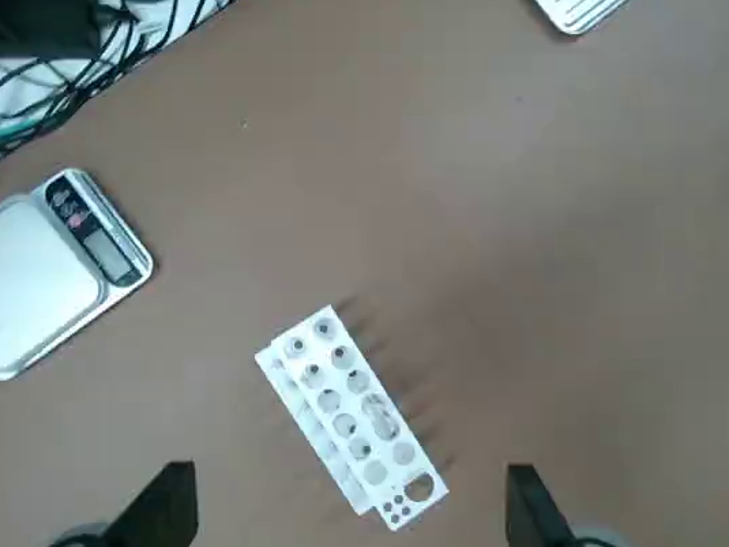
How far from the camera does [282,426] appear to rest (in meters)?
0.60

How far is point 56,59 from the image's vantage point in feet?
2.00

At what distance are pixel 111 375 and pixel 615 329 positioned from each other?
0.60 meters

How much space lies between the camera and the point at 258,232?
0.62 meters

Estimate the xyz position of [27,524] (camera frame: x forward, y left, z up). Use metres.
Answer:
(0.566, 0.364, -0.272)

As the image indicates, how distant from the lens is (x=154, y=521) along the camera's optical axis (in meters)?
0.12

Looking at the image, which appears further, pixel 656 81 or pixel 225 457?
pixel 656 81

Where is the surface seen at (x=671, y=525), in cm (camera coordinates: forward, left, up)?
(62.5, -38.2, -31.4)

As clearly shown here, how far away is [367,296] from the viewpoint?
2.045 feet

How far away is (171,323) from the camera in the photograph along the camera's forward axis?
0.60 metres

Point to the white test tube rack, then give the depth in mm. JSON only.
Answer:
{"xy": [352, 416], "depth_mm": 512}

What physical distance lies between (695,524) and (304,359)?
0.54m

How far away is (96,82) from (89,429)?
389mm

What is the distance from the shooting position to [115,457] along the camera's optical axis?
22.86 inches

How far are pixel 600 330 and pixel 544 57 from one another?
35.1 cm

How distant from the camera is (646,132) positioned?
2.216 ft

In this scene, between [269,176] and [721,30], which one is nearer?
[269,176]

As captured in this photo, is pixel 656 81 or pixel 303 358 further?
pixel 656 81
